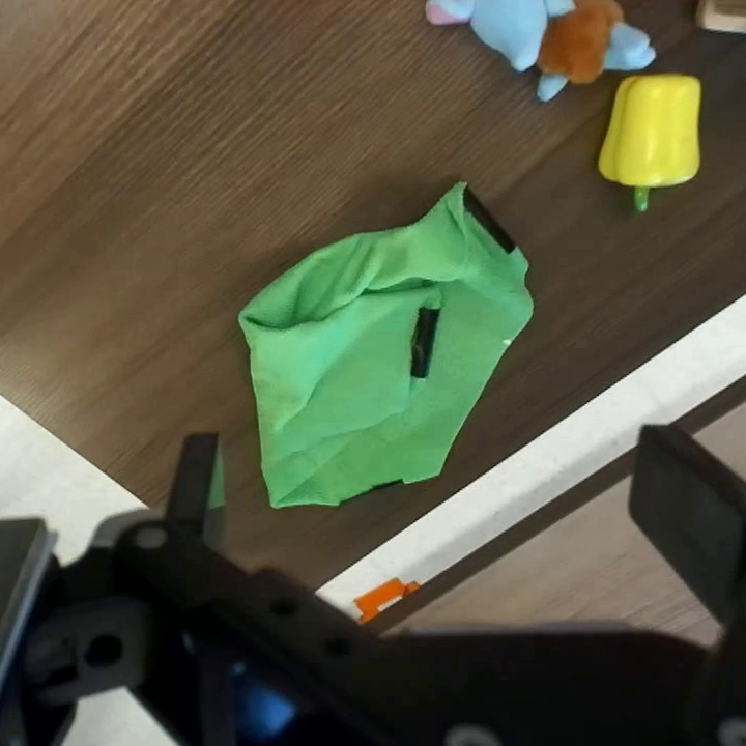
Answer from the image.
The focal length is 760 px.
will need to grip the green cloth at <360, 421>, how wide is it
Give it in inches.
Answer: 7.4
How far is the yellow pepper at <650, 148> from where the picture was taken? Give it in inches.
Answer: 15.6
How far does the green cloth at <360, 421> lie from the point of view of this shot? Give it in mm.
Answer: 514
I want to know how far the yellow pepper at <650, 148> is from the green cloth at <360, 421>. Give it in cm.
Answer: 23.7
